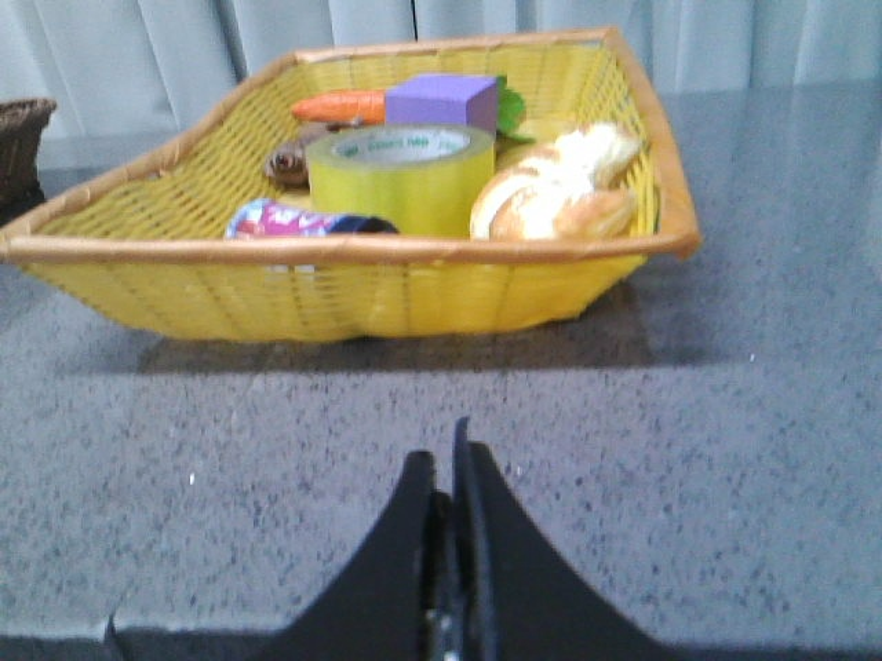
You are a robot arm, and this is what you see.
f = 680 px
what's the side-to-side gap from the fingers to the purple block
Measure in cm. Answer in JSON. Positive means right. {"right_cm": -1.0}
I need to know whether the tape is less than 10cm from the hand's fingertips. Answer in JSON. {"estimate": false}
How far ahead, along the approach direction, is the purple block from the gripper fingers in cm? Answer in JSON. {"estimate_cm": 36.5}
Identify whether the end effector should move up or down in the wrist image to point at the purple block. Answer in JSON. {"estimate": "up"}
